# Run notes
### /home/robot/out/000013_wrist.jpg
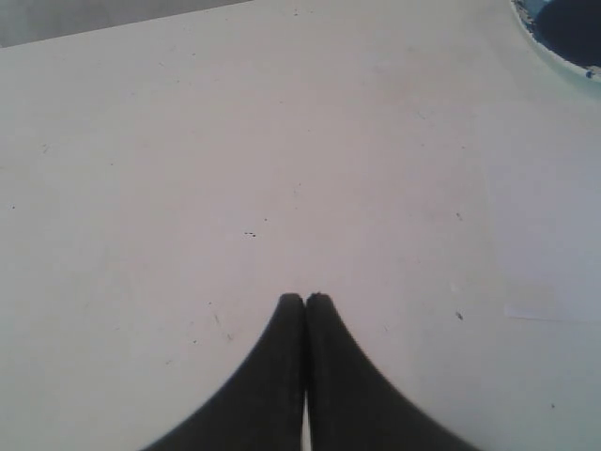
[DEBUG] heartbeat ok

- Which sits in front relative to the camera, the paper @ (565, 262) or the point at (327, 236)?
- the paper @ (565, 262)
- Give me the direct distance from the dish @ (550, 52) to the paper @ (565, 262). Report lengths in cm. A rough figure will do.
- 22 centimeters
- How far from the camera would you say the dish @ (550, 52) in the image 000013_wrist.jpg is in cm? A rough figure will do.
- 41 centimeters
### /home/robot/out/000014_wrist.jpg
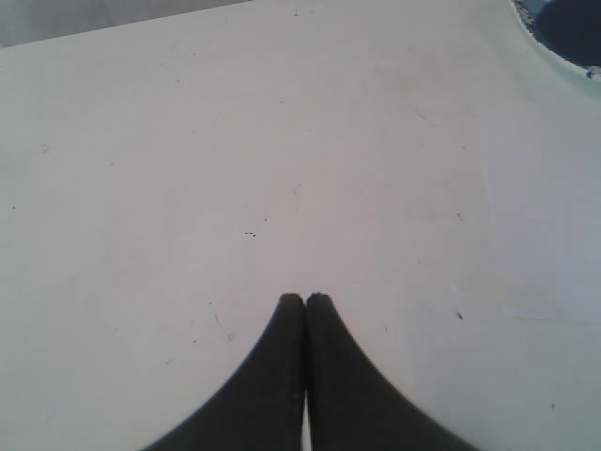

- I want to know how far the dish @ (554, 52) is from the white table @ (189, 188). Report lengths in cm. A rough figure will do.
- 33 centimeters
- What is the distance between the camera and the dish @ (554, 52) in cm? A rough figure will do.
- 40 centimeters
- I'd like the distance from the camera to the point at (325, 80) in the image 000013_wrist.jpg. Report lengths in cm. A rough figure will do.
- 47 centimeters
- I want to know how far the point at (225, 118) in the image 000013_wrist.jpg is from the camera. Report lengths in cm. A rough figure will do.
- 45 centimeters
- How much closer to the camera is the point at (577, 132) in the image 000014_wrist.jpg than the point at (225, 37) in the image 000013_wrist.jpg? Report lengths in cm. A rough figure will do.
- 25 centimeters
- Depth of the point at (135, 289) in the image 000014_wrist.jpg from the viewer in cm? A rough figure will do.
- 31 centimeters
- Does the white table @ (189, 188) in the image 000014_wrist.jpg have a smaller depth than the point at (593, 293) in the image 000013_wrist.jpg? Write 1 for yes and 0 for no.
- 0
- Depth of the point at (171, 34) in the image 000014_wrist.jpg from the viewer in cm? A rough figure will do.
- 63 centimeters
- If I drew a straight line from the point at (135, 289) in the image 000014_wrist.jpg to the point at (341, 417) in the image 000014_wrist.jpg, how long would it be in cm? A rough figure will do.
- 27 centimeters
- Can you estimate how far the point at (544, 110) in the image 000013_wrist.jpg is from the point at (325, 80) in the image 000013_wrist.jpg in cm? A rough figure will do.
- 20 centimeters
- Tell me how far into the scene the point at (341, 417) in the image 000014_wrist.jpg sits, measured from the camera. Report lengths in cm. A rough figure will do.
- 7 centimeters
